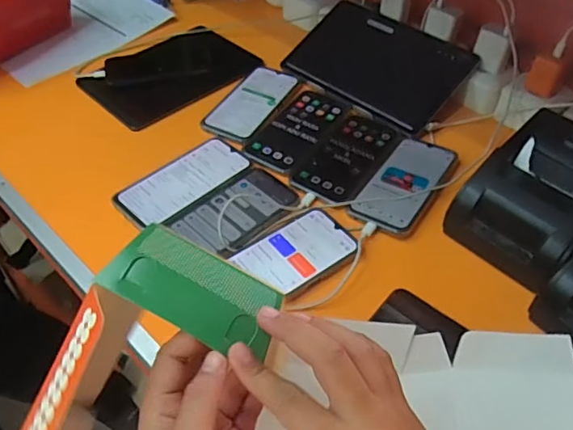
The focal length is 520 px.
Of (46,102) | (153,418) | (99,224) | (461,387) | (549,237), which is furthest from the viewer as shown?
(46,102)

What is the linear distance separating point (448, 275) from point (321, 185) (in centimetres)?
18.6

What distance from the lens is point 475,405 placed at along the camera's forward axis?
18.28 inches

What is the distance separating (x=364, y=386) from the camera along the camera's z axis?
0.876 ft

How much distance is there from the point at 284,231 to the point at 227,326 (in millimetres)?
314

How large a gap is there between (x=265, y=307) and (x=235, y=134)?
0.456 m

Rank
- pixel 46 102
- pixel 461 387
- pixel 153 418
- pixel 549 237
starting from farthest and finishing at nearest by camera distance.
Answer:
pixel 46 102 > pixel 549 237 > pixel 461 387 > pixel 153 418

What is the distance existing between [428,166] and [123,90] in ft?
1.484

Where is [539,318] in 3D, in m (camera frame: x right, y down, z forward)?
(0.252, 0.103, 0.529)

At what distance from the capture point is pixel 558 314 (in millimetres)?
515

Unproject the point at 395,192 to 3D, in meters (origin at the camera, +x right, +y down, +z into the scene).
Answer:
(0.132, -0.027, 0.639)

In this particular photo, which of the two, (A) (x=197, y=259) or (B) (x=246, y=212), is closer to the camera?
(A) (x=197, y=259)

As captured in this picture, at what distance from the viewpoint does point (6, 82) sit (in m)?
0.786

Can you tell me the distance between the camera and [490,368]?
18.87 inches

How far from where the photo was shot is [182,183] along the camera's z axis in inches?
25.33

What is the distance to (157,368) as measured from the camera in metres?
0.282

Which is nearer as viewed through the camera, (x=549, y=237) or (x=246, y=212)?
(x=549, y=237)

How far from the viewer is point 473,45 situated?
0.759 m

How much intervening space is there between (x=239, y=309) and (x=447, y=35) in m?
0.634

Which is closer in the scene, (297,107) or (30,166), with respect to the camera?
(30,166)

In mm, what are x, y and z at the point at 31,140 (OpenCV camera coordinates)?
(-343, -101, 689)

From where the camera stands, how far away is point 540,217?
0.550m

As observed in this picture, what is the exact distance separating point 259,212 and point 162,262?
0.327 metres
